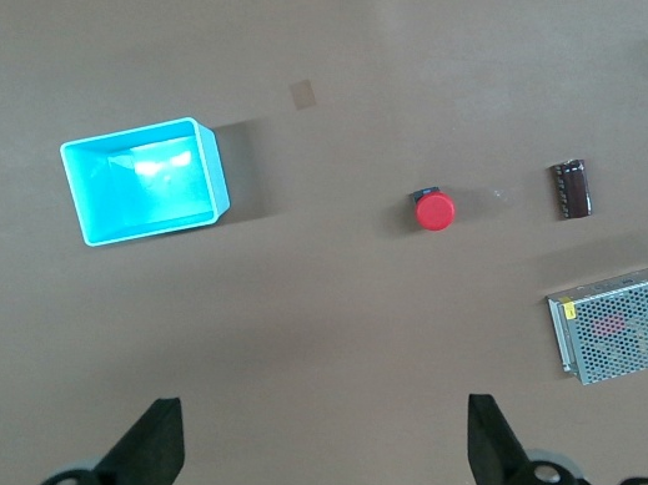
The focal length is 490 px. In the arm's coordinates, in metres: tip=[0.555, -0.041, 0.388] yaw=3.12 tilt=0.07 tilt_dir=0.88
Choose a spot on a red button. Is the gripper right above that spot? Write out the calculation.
Red button: at (436, 206)
Spot straight below the gripper: (365, 228)
Gap right in the image ~ 0.073 m
Gap up in the image ~ 0.033 m
Image right, in the arm's axes = (cos(yaw), sin(yaw)) = (cos(3.12), sin(3.12)) = (-1.000, 0.022)
Image up, in the arm's axes = (-sin(yaw), cos(yaw)) = (-0.022, -1.000)
Move = gap right * image right + gap up * image up = 0.073 * (-1.000, 0.022) + 0.033 * (-0.022, -1.000) = (-0.074, -0.031) m
Target = tip + move = (0.555, -0.041) + (-0.074, -0.031) = (0.481, -0.072) m
Length of the move = sqrt((-0.074)**2 + (-0.031)**2) = 0.080 m
Lined up (within 0.02 m)? 0.080 >= 0.02, so no
